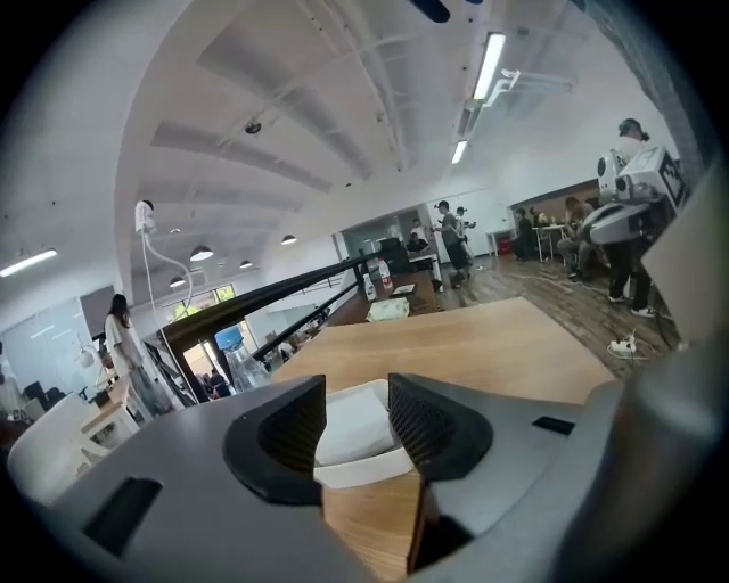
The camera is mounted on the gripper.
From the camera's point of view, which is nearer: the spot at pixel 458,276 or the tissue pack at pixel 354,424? The tissue pack at pixel 354,424
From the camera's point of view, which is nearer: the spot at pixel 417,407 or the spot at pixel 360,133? The spot at pixel 417,407
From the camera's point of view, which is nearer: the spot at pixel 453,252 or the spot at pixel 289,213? The spot at pixel 453,252
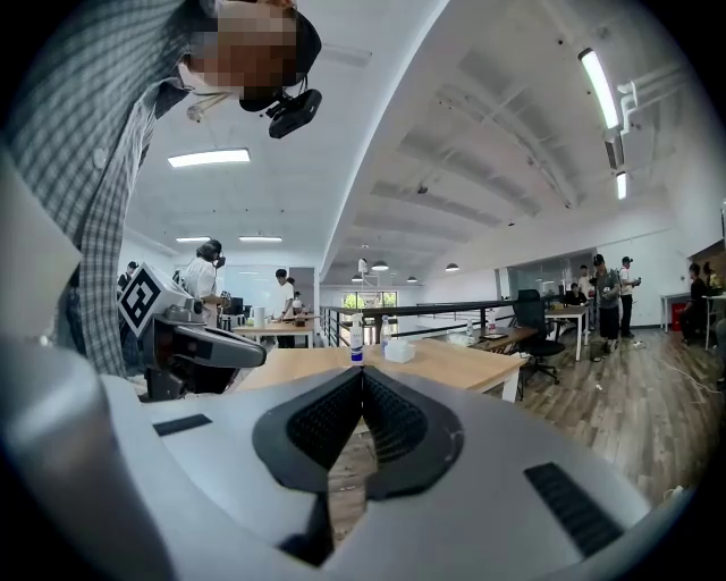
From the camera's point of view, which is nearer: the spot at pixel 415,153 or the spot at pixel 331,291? The spot at pixel 415,153
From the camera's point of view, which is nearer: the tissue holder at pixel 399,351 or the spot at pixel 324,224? The tissue holder at pixel 399,351
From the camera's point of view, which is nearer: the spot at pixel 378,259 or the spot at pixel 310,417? The spot at pixel 310,417
